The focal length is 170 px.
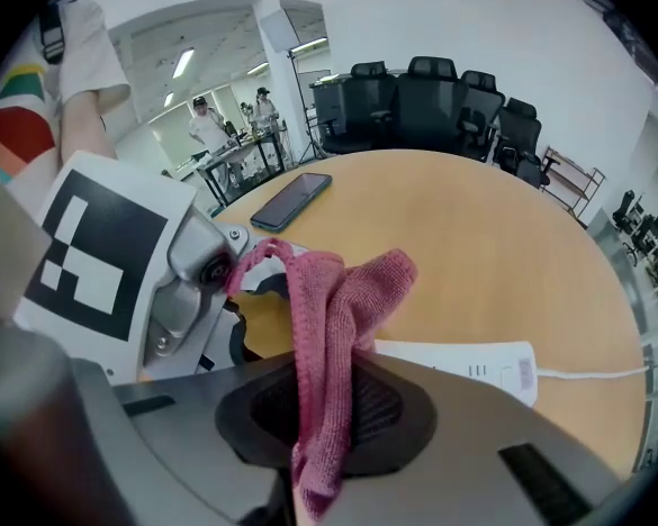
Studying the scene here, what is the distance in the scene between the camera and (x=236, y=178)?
2.020 metres

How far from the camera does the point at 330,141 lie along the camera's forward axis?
4.503ft

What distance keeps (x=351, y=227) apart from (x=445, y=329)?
7.05 inches

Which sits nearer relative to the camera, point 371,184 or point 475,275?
point 475,275

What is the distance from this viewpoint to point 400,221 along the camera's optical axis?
239 mm

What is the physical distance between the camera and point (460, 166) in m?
0.316

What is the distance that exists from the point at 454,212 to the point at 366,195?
0.509 ft

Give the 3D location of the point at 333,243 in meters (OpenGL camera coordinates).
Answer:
(0.006, 0.027, -0.236)

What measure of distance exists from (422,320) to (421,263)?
71 millimetres

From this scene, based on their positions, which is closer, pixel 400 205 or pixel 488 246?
pixel 488 246

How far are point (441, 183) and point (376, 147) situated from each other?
1.144 metres

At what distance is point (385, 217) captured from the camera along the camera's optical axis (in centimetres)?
25.0

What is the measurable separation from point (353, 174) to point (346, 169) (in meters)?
0.037

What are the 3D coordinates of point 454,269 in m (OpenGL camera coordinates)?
(0.152, -0.008, -0.179)

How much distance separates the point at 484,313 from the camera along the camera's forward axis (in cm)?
14.1

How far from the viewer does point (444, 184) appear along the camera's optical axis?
0.928 feet

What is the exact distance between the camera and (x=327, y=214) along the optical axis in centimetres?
27.6

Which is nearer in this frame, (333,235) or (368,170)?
(333,235)

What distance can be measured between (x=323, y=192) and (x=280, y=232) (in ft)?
0.394

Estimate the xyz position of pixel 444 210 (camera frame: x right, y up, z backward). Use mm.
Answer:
(188, 85, -240)

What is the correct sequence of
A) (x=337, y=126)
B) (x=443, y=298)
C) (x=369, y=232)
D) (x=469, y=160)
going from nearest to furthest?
(x=443, y=298) → (x=369, y=232) → (x=469, y=160) → (x=337, y=126)

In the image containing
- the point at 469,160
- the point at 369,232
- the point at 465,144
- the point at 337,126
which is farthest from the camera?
the point at 337,126

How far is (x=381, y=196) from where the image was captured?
0.932ft
